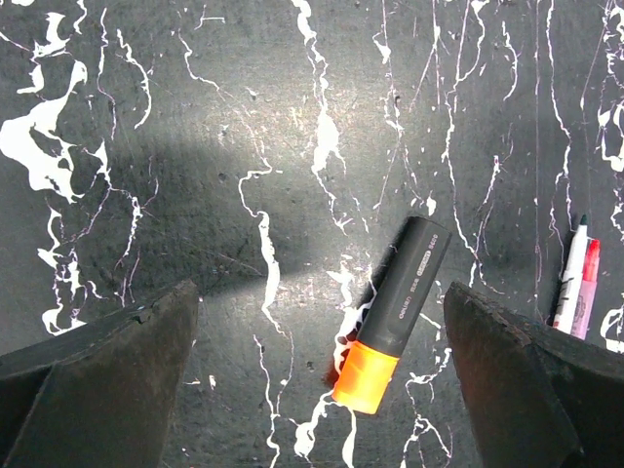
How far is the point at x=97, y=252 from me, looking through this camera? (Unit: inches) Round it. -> 8 in
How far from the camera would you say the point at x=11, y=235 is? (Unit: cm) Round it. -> 18 cm
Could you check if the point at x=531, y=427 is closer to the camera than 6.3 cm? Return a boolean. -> false
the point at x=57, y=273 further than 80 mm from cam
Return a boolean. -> true
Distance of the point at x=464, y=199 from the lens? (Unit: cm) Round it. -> 23 cm
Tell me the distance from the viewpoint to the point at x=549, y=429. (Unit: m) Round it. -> 0.08 m
